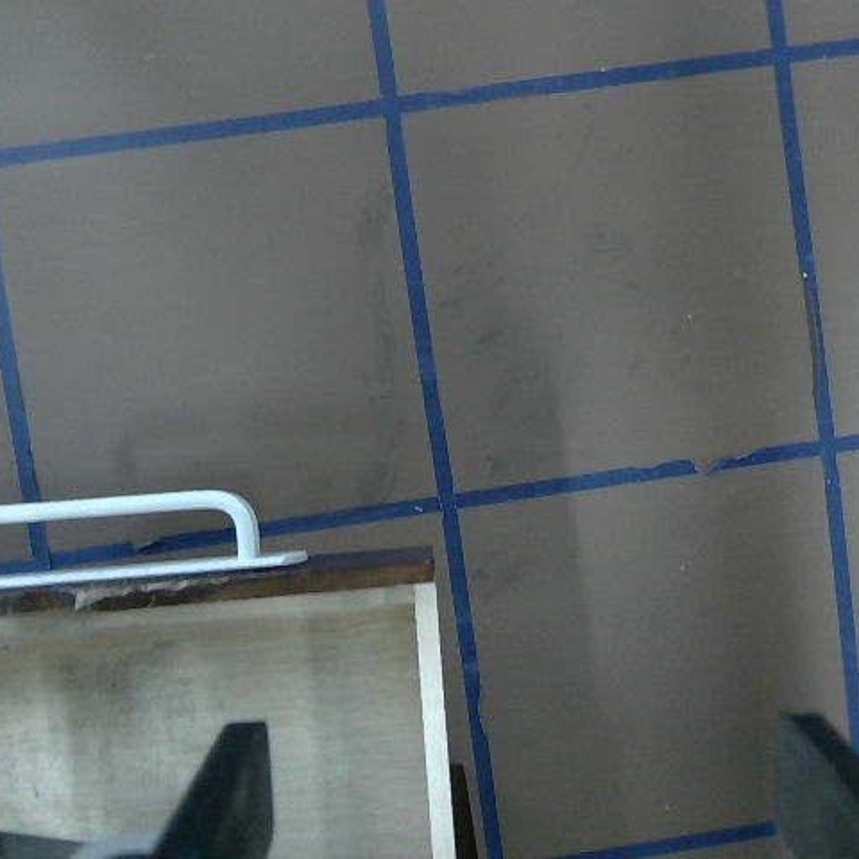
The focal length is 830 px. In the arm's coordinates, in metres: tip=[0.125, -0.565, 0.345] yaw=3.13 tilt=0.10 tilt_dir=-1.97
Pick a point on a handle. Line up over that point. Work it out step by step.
Handle: at (203, 500)
Spot straight below the gripper: (455, 526)
Gap right in the picture ≈ -0.112 m
Gap up in the picture ≈ 0.032 m
Picture right, in the arm's axes = (cos(yaw), sin(yaw)) = (cos(3.13), sin(3.13)) = (-1.000, 0.012)
Picture up, in the arm's axes = (-sin(yaw), cos(yaw)) = (-0.012, -1.000)
Move = gap right × picture right + gap up × picture up = -0.112 × (-1.000, 0.012) + 0.032 × (-0.012, -1.000) = (0.112, -0.033) m
Goal = tip + move = (0.125, -0.565) + (0.112, -0.033) = (0.237, -0.598) m
Distance to move = √(0.112² + (-0.033)²) = 0.117 m
Lined up before the move (within 0.02 m)? 0.117 ≥ 0.02, so no
